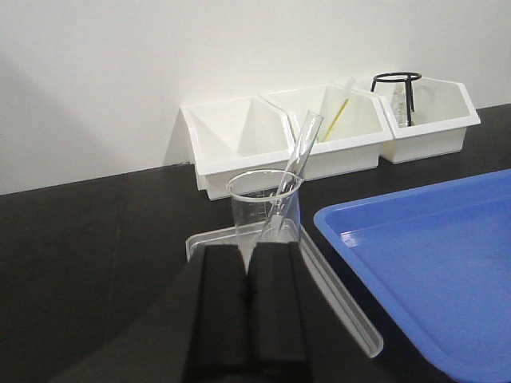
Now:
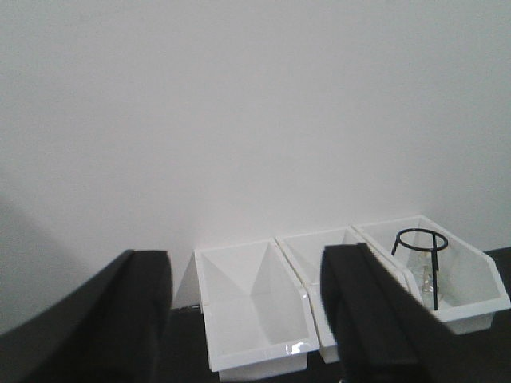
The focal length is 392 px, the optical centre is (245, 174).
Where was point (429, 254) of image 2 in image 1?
[403, 86]
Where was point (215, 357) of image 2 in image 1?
[202, 166]
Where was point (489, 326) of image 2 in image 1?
[461, 148]
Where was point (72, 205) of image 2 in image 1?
[57, 56]
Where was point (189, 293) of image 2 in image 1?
[178, 150]
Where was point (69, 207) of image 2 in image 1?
[55, 57]
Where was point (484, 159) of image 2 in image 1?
[459, 13]
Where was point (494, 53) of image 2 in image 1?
out of view
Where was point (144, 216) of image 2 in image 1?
[129, 69]
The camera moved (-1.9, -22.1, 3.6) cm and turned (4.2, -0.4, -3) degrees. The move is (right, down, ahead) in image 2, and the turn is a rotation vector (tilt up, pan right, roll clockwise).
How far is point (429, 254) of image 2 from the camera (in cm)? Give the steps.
Match in image 1: (403, 86)
Lens distortion: small
Corrected for the turn = (403, 86) rotated by (-4.2, 0.4, 3) degrees = (408, 124)
Shift in y = 124 - 254 = -130 px
Pixels from centre = 124 - 174 = -50 px
Depth = (focal length × move down - pixels from centre × move ahead) / shift = (392 × (-22.1) - (-50) × 3.6) / (-130) = (-8663.2 - (-180)) / (-130) = -8483.2 / (-130) = 65.3 cm
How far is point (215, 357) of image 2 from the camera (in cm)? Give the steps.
Match in image 1: (202, 166)
Lens distortion: small
Corrected for the turn = (202, 166) rotated by (-4.2, 0.4, 3) degrees = (204, 193)
Shift in y = 193 - 357 = -164 px
Pixels from centre = 193 - 174 = 19 px
Depth = (focal length × move down - pixels from centre × move ahead) / shift = (392 × (-22.1) - 19 × 3.6) / (-164) = (-8663.2 - 68.4) / (-164) = -8731.6 / (-164) = 53.2 cm
